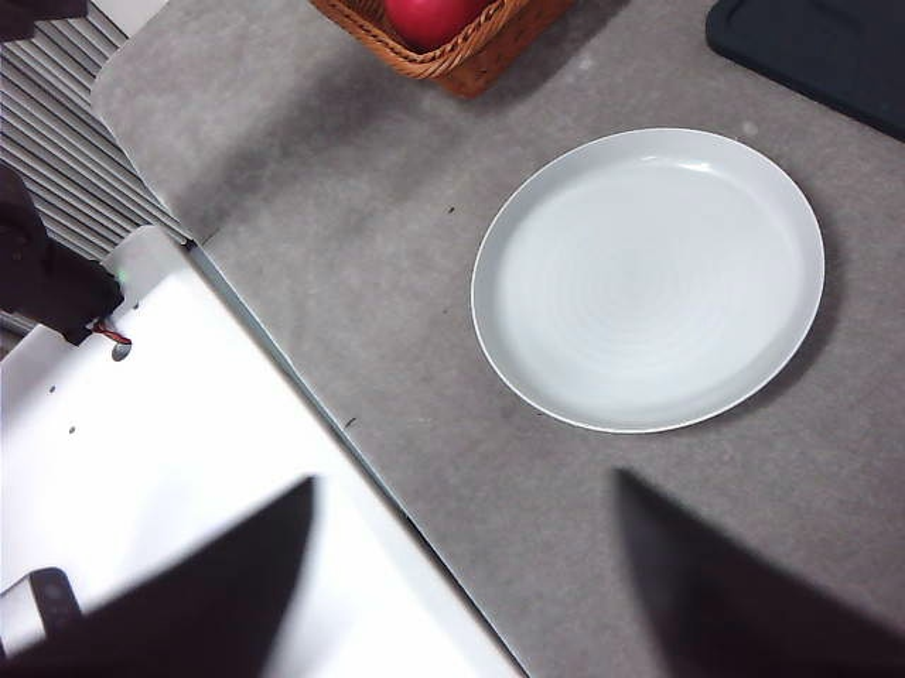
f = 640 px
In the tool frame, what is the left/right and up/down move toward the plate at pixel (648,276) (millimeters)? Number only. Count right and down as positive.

+104, +26

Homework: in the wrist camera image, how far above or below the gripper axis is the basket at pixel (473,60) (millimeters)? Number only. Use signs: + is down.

-90

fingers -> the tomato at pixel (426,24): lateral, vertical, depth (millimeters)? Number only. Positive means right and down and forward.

-26, -114, +392

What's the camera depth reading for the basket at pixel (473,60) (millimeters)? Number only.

429

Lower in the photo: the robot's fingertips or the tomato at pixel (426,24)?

the robot's fingertips

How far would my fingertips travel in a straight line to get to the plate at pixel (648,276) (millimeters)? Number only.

267

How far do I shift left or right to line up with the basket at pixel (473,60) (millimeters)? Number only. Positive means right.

+6

